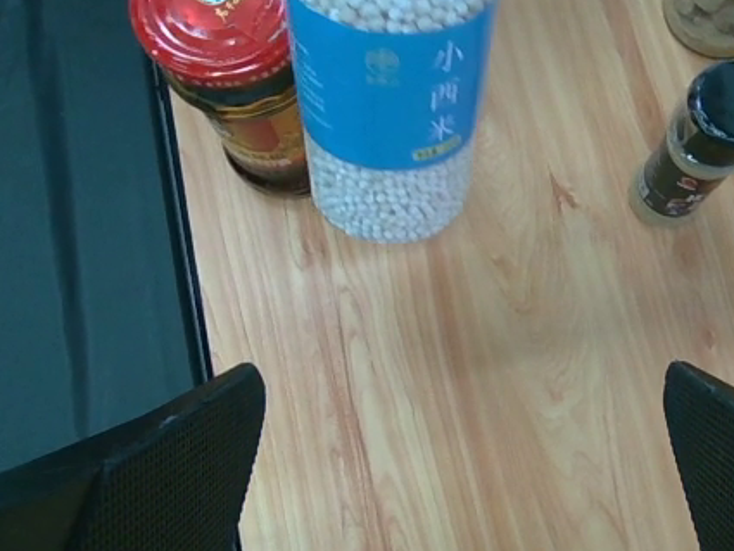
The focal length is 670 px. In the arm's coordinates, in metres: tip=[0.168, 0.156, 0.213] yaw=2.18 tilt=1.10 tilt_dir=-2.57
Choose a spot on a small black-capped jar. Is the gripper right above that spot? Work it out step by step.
Small black-capped jar: pixel (727, 118)
Spot straight below the gripper: (438, 425)
Offset right in the picture ≈ 0.114 m
Offset up in the picture ≈ 0.118 m
Picture right, in the arm's axes = (cos(yaw), sin(yaw)) = (cos(2.18), sin(2.18)) = (-0.572, 0.820)
Picture up, in the arm's axes = (-sin(yaw), cos(yaw)) = (-0.820, -0.572)
Move = offset right × picture right + offset up × picture up = 0.114 × (-0.572, 0.820) + 0.118 × (-0.820, -0.572) = (-0.162, 0.026) m
Goal = tip + move = (0.168, 0.156) + (-0.162, 0.026) = (0.006, 0.182) m
Distance to move = √((-0.162)² + 0.026²) = 0.164 m
Lined up (within 0.02 m)? 0.164 ≥ 0.02, so no
